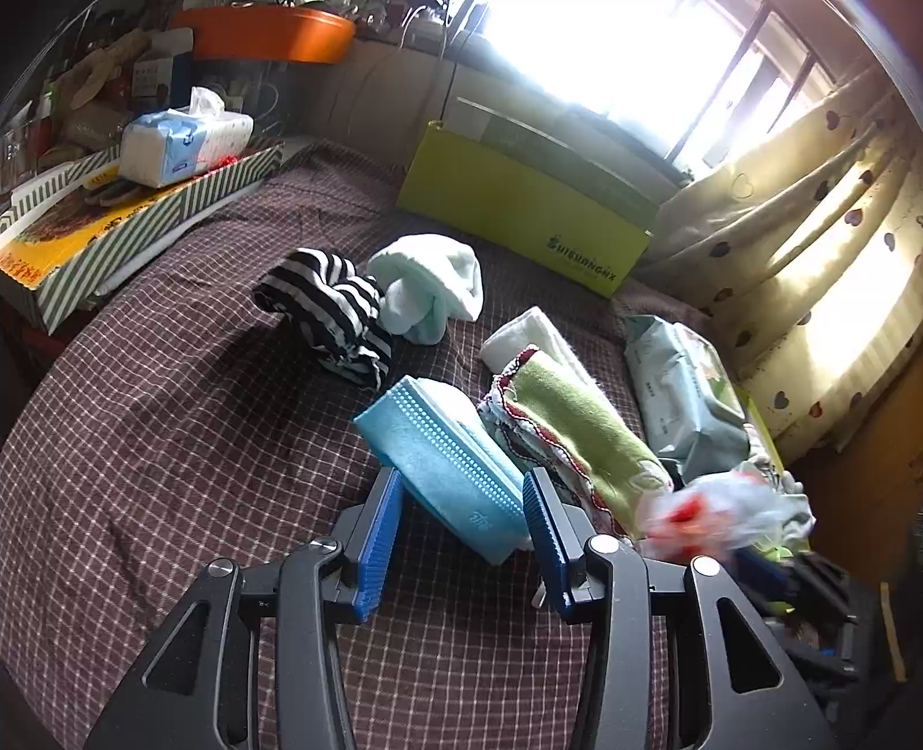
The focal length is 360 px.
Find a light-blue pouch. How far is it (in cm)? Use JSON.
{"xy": [445, 462], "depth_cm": 13.2}
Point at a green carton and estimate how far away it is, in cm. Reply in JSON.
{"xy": [519, 209], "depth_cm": 33.0}
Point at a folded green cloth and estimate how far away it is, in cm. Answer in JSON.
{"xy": [577, 439], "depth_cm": 16.5}
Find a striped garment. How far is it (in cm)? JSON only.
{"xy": [329, 312], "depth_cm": 14.1}
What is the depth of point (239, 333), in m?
0.160
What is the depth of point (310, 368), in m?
0.169
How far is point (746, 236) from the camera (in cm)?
42.4
